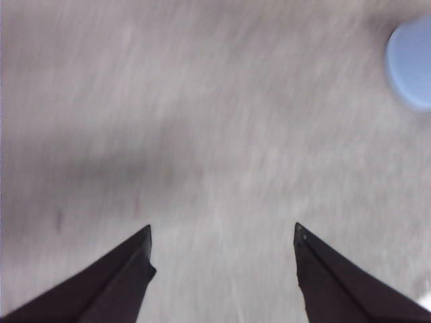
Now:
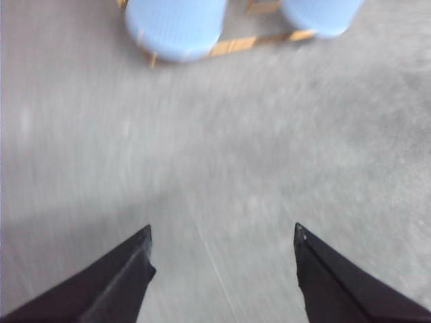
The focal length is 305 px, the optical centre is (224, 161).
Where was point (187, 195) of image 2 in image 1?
[198, 133]
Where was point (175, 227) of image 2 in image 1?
[179, 168]
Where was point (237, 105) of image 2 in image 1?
[275, 30]
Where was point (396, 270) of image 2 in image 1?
[408, 250]
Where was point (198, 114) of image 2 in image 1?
[226, 33]
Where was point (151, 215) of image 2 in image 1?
[149, 151]
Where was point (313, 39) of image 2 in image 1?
out of view
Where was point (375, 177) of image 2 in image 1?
[413, 146]
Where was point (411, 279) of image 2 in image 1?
[421, 262]
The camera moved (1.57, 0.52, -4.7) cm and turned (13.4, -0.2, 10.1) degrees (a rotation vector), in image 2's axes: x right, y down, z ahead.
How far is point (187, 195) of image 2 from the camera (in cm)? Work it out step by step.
Match in image 1: (198, 133)
Lens distortion: small
Without the rotation = (198, 133) rotated by (-13.4, 0.2, -10.1) degrees = (201, 209)
Disparity in x = 201 - 187 = 14 px
Pixels from centre = 201 - 224 = -23 px
Depth = (focal length * move right - pixels from centre * move ahead) / disparity = (305 * 1.57 - (-23) * (-4.7)) / 14 = (478.85 - 108.1) / 14 = 370.75 / 14 = 26.5 cm
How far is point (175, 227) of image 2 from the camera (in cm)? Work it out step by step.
Match in image 1: (179, 168)
Lens distortion: small
Without the rotation = (179, 168) rotated by (-13.4, 0.2, -10.1) degrees = (187, 249)
Disparity in y = 249 - 227 = 22 px
Pixels from centre = 249 - 161 = 88 px
Depth = (focal length * move down - pixels from centre * move ahead) / disparity = (305 * 0.52 - 88 * (-4.7)) / 22 = (158.6 - (-413.6)) / 22 = 572.2 / 22 = 26.0 cm
